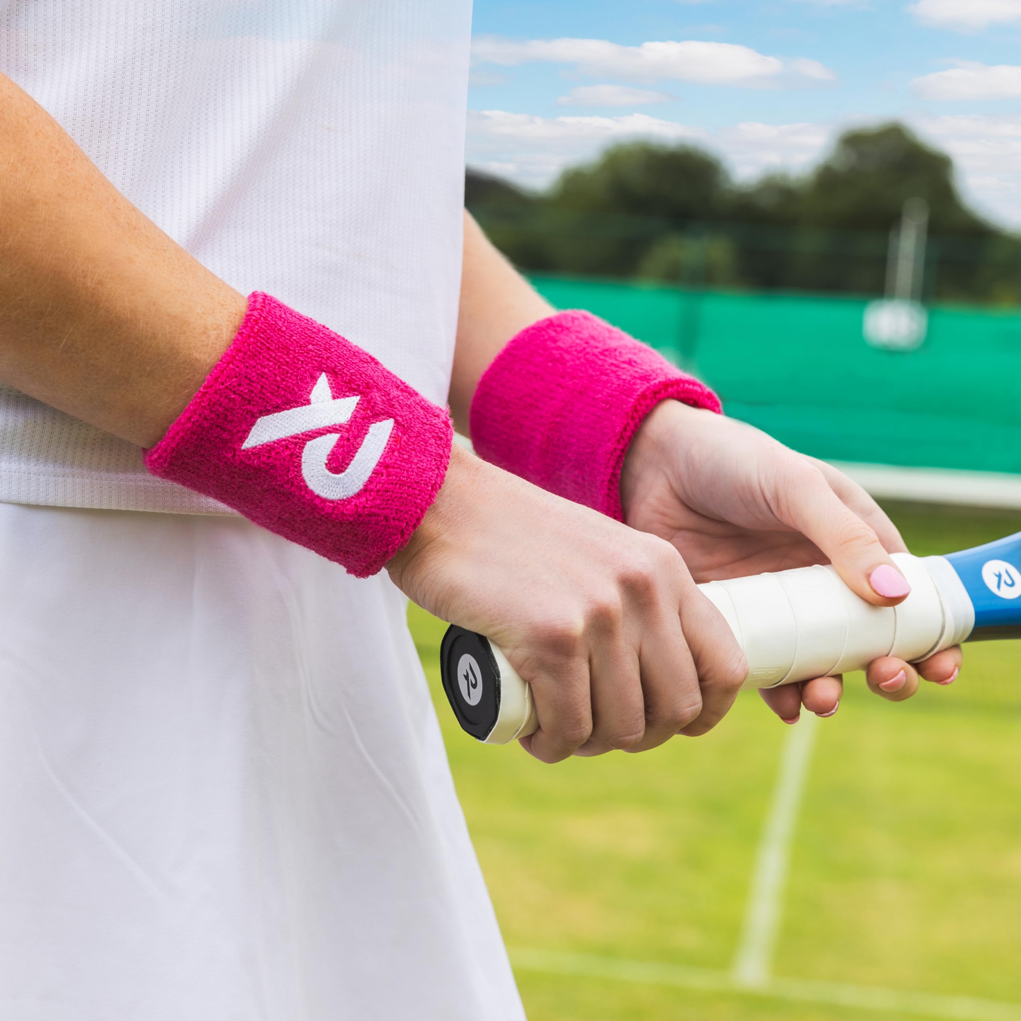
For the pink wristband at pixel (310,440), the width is eight centimetres.
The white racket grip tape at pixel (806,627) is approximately four centimetres in width.
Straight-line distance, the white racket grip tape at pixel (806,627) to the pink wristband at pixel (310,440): nineteen centimetres.
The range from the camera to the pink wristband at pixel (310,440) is fifty-nine centimetres.
